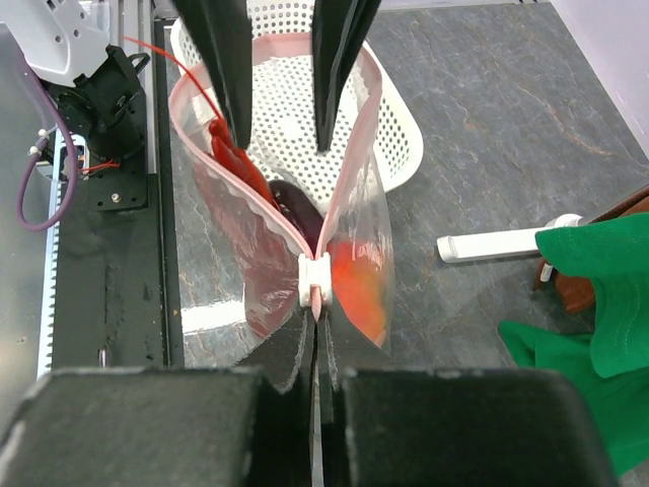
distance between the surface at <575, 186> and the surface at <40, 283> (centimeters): 71.2
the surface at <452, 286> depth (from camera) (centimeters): 49.1
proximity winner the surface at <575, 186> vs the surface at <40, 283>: surface at <40, 283>
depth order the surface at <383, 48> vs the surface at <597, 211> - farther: surface at <383, 48>
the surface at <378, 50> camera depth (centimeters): 64.7
